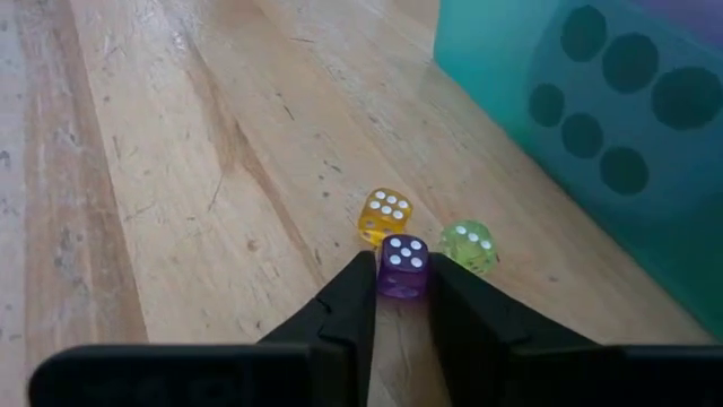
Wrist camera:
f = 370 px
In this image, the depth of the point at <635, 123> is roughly eleven centimetres.
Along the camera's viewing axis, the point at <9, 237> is ten centimetres out.
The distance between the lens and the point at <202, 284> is ten centimetres.
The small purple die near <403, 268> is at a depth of nine centimetres.
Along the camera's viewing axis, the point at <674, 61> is ten centimetres out.
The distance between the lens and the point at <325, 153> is fourteen centimetres.
